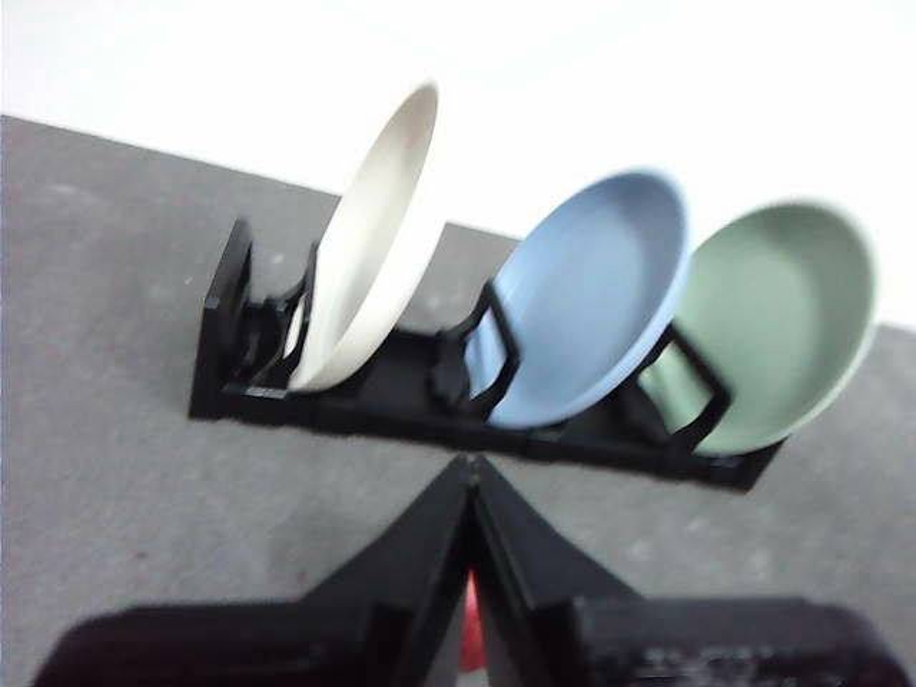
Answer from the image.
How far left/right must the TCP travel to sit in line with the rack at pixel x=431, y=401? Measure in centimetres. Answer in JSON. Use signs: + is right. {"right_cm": -2.7}
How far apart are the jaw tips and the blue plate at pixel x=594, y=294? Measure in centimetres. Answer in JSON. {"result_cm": 34.7}
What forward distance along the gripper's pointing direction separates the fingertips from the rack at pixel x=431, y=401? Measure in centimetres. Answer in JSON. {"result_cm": 30.6}
